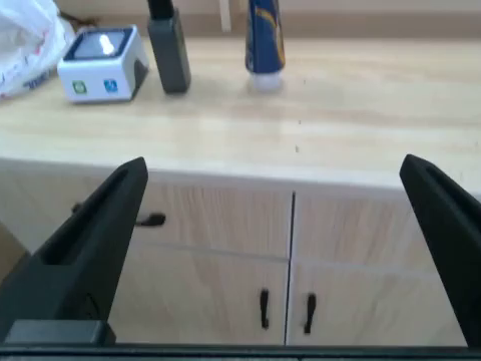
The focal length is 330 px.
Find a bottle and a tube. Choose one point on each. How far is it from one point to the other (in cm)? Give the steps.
Bottle: pixel (168, 55), depth ≈ 44.2 cm
Tube: pixel (264, 40), depth ≈ 40.9 cm
Offset across the image ≈ 12.6 cm
Depth offset = 44.2 - 40.9 = 3.3 cm
Straight-line distance = √(offset across the image² + depth offset²) = √(12.6² + 3.3²) = 13.0 cm
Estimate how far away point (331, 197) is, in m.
0.356
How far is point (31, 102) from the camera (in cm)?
49.4
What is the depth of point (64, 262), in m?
0.080
